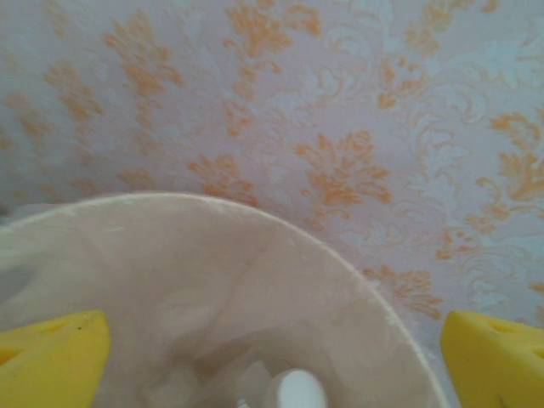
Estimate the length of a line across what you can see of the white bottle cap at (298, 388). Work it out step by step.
Real span ≈ 3.7 cm
Edge pixels: (268, 388), (323, 388)
Span in pixels = 323 - 268 = 55 px
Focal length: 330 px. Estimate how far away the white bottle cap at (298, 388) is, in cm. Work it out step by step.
Distance = focal length · real span / span in pixels = 330 · 3.7 / 55 = 22.2 cm
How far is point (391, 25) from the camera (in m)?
0.132
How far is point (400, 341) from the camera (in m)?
0.182
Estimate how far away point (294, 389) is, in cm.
21.3
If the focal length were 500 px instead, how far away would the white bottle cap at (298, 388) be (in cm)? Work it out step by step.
Distance = focal length · real span / span in pixels = 500 · 3.7 / 55 = 33.6 cm
